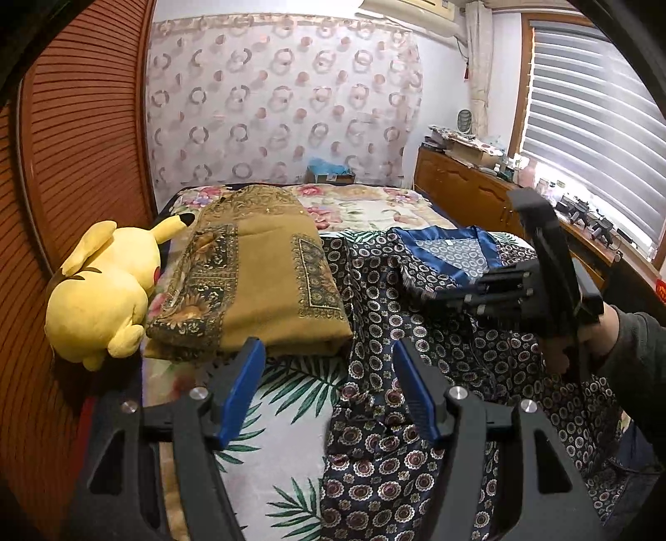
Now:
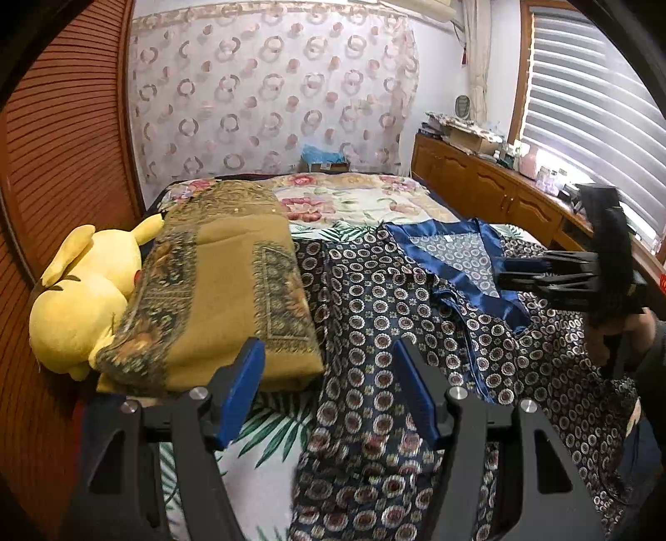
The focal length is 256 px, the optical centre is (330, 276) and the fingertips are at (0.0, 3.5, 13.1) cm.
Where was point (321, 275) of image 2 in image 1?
[345, 265]
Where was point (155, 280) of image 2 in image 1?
[200, 263]
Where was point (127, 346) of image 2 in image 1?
[176, 317]
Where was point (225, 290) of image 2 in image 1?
[267, 272]
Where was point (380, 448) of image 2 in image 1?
[400, 398]
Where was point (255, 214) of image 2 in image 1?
[286, 214]
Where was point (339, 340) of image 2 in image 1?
[361, 316]
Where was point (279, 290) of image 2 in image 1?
[315, 271]
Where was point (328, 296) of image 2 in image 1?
[351, 281]
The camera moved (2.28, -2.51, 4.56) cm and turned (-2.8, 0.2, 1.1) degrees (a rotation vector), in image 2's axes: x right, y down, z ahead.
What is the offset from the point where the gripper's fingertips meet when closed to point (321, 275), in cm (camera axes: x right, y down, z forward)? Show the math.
In image 1: (345, 265)
Lens distortion: small
Corrected for the turn = (345, 265) rotated by (2.8, -0.2, -1.1) degrees = (344, 252)
Parallax in x = 344 - 321 = 23 px
Pixels from centre = 344 - 330 = 14 px
Depth = (focal length × move right - pixels from centre × move ahead) / parallax = (256 × 2.28 - 14 × 4.56) / 23 = (583.68 - 63.84) / 23 = 519.84 / 23 = 22.6 cm
Right of the camera = (x - centre x) × depth / focal length = (321 - 330) × 22.6 / 256 = -0.8 cm
Down from the camera = (y - centre y) × depth / focal length = (275 - 276) × 22.6 / 256 = -0.1 cm
From the fingertips = (right, down, depth) - fingertips = (-0.8, -0.1, 22.6) - (0.0, 3.5, 13.1) = (-0.8, -3.6, 9.5) cm
Between the fingers? no
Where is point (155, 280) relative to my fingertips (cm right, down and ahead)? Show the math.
In image 1: (200, 263)
Lens distortion: too large to triangulate
Depth ≈ 19.3 cm
Right of the camera ≈ -15.8 cm
Down from the camera ≈ 0.4 cm
From the fingertips = (right, down, depth) - fingertips = (-15.8, 0.4, 19.3) - (0.0, 3.5, 13.1) = (-15.8, -3.1, 6.2) cm
Between the fingers? no
